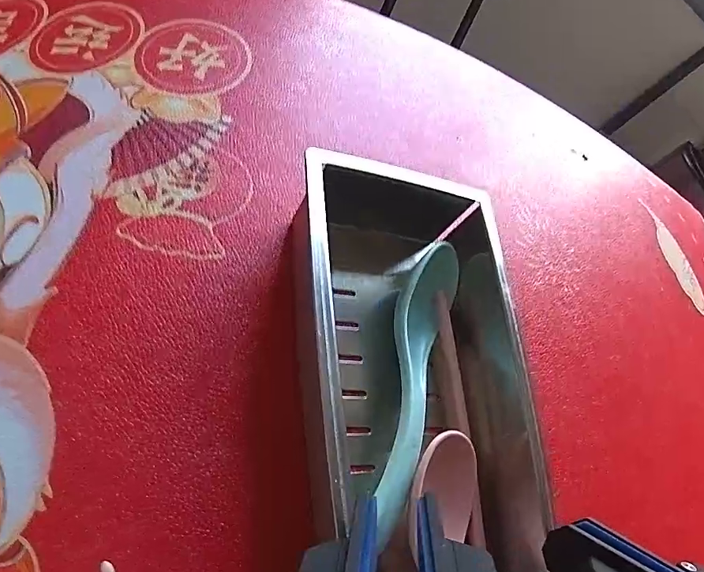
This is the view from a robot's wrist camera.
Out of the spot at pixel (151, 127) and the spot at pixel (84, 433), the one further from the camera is the spot at pixel (151, 127).
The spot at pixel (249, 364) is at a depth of 19.3 cm.
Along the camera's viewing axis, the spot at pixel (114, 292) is 18.3 cm out.
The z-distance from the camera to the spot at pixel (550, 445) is 23.8 cm.
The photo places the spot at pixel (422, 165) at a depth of 29.8 cm.
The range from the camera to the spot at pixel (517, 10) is 99.5 cm.
